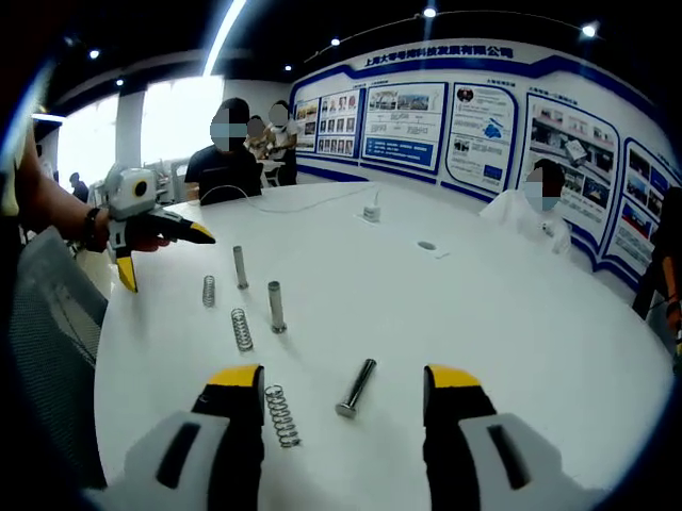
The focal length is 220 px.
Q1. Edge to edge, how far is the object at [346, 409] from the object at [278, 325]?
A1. roughly 8.8 centimetres

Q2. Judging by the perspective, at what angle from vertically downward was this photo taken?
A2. roughly 63°

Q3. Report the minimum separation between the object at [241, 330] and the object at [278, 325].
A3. roughly 2.3 centimetres

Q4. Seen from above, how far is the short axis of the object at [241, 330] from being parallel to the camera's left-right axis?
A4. roughly 32°

